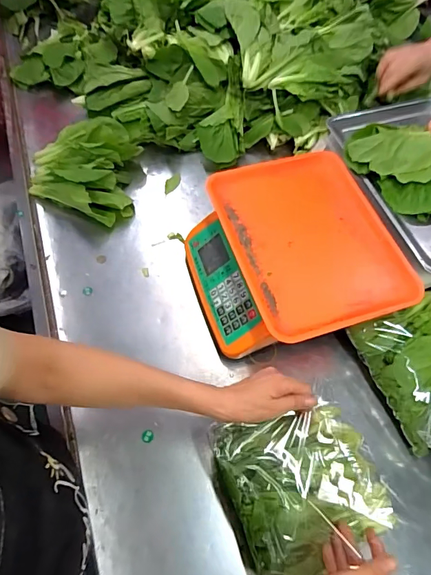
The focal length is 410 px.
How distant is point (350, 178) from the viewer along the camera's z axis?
67.6 centimetres

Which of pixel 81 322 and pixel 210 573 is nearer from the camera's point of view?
pixel 210 573

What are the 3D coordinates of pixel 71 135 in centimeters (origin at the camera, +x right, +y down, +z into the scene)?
(-27.6, -29.2, 79.0)

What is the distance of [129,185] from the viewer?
80.1 cm

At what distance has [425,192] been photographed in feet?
2.17

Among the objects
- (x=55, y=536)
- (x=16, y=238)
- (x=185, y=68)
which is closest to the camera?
(x=55, y=536)

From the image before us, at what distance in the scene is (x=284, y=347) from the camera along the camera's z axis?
66.4cm

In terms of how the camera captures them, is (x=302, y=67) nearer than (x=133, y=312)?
No

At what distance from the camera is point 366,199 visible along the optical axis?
66.2 cm

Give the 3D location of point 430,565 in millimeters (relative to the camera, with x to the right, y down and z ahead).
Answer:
(273, 353, 521)

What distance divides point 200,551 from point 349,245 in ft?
1.52

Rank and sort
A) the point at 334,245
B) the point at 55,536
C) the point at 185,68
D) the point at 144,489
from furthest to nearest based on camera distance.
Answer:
the point at 185,68
the point at 334,245
the point at 144,489
the point at 55,536

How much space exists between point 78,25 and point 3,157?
1.338 feet

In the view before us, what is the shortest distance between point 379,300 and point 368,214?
0.513 feet

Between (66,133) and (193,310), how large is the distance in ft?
1.47

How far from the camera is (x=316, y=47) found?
830 millimetres

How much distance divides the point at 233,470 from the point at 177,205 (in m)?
0.49

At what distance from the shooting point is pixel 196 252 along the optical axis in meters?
0.69

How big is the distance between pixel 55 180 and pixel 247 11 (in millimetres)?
520

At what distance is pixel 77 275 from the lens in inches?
27.40

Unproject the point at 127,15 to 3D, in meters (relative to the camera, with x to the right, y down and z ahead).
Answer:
(-0.190, -0.588, 0.888)

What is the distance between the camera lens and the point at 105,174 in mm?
721

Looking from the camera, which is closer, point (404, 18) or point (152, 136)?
point (152, 136)
